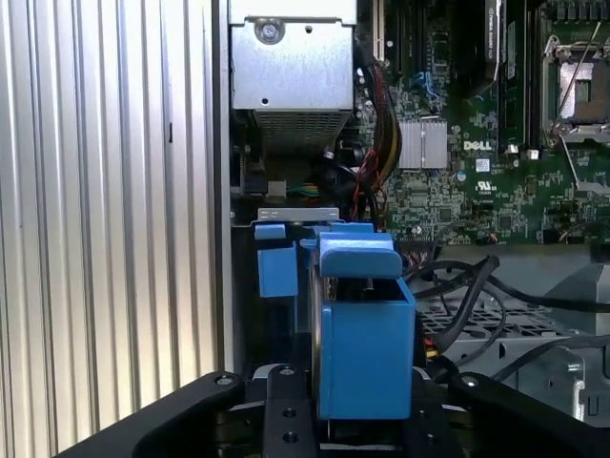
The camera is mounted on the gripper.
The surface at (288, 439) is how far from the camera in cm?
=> 8.3 cm.
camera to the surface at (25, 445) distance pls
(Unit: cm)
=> 35.0 cm.
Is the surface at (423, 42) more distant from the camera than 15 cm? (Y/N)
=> Y.
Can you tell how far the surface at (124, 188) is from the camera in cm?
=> 35.1 cm.
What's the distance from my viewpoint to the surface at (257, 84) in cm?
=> 19.2 cm.
